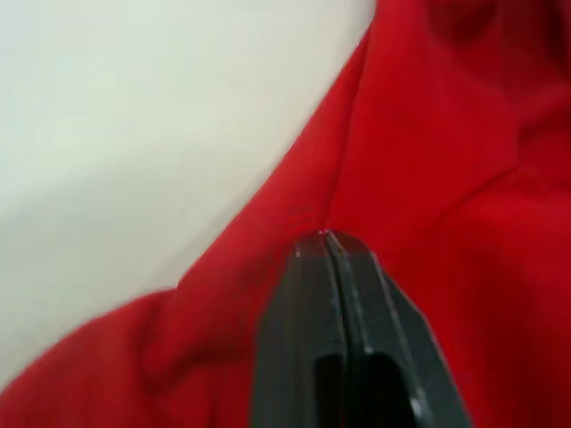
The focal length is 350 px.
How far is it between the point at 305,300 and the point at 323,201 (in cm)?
4.7

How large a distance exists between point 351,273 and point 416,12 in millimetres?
133

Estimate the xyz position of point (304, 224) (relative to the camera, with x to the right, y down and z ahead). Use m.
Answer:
(0.005, 0.003, 0.102)

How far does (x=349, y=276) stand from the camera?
6.7 cm

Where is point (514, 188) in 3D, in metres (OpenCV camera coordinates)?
(0.080, -0.009, 0.121)

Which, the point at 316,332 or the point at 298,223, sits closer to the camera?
the point at 316,332

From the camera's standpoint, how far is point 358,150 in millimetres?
114

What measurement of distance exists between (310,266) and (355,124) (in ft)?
0.223

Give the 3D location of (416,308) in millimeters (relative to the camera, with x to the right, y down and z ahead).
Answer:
(24, 18, 65)

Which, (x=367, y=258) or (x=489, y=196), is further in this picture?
(x=489, y=196)

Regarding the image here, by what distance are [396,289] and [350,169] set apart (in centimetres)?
5.1

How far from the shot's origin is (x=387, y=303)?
0.064 meters

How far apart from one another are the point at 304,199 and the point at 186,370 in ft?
0.184

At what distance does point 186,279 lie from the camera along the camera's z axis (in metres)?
0.103

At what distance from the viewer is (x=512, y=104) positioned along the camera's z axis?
14.2cm

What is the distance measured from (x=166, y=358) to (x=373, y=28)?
0.142m

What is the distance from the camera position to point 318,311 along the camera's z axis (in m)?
0.061

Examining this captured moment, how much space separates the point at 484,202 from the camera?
0.116 meters

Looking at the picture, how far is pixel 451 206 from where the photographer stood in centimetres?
11.3

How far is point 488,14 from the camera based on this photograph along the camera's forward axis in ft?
0.508

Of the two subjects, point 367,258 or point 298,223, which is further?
point 298,223
